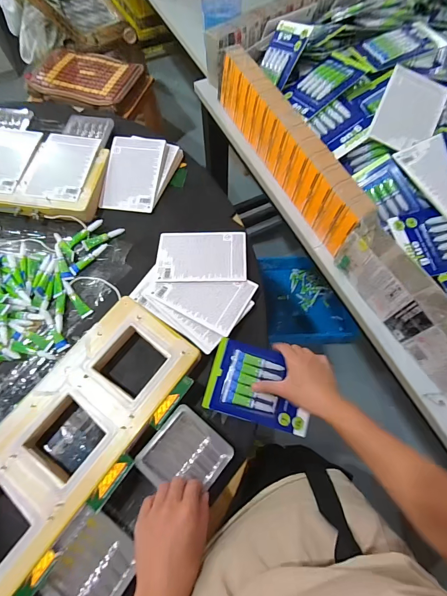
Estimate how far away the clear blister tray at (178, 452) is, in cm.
46.0
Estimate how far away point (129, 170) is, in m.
0.681
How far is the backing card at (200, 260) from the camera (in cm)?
61.8
